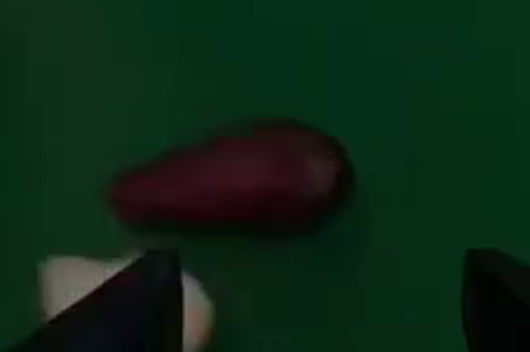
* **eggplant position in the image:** <233, 174>
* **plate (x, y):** not in view
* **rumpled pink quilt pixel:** no rumpled pink quilt in view
